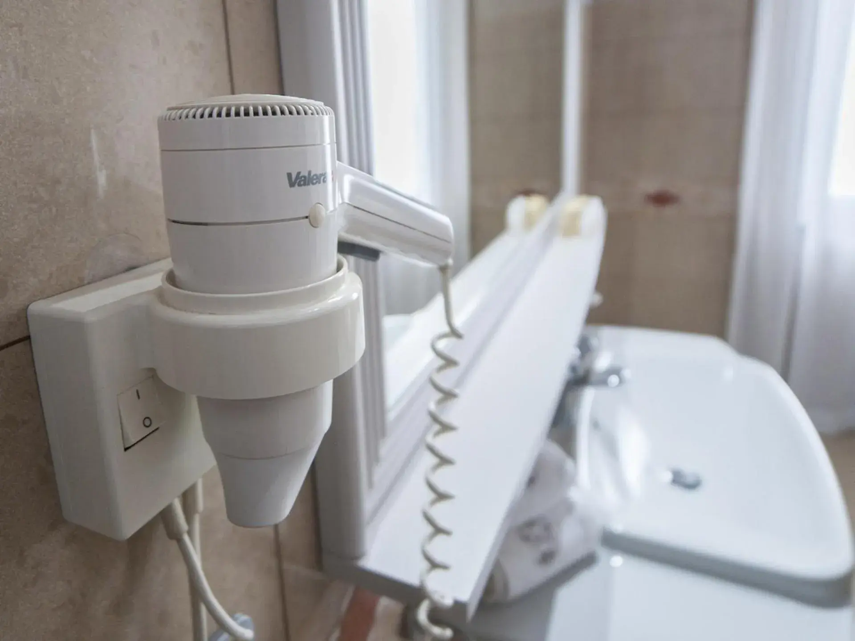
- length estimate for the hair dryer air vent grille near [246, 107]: 7.8 cm.
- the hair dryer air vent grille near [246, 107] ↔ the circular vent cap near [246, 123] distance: 0.9 cm.
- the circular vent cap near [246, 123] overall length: 8.0 cm.
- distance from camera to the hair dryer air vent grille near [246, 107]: 37.5 cm.
